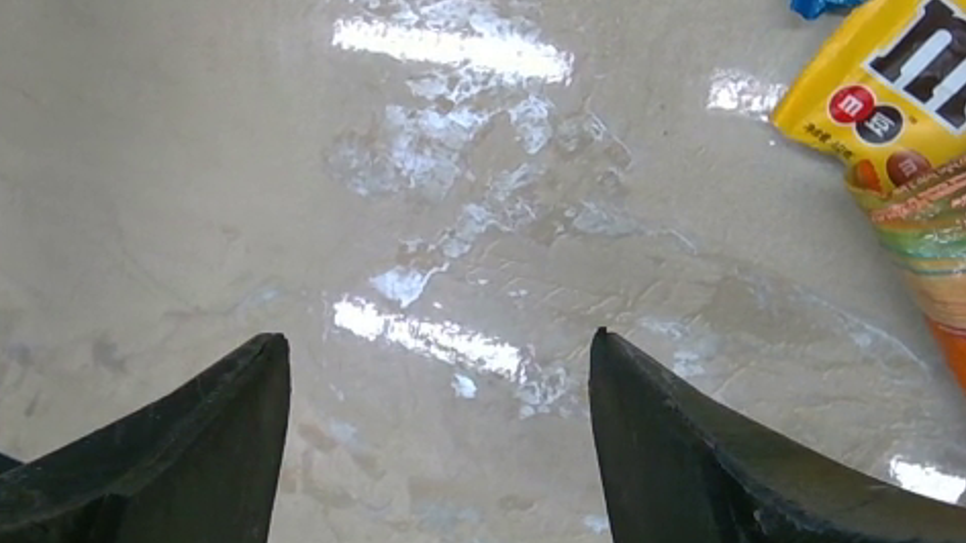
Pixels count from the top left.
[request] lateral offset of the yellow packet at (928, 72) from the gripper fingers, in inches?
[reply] Right: 5.6 inches
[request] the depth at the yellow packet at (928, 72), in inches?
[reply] Around 9.2 inches
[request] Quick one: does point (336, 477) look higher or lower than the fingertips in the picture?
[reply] Lower
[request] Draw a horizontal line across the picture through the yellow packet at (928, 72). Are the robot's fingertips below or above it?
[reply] Below
